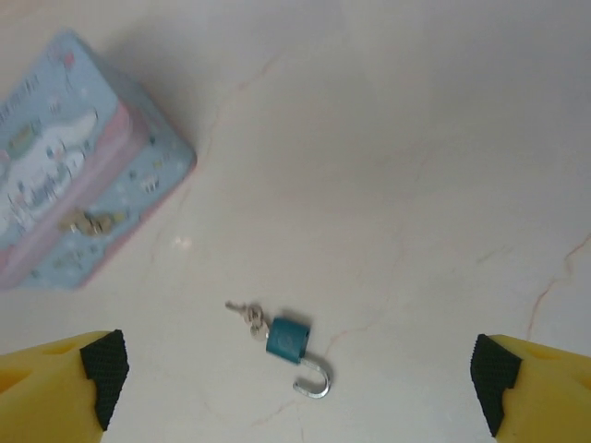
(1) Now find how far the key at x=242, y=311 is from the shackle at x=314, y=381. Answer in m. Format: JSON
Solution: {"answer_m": 0.070}
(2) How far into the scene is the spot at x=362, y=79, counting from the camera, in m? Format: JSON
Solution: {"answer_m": 0.263}
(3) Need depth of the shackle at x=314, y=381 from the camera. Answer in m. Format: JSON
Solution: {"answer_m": 0.235}
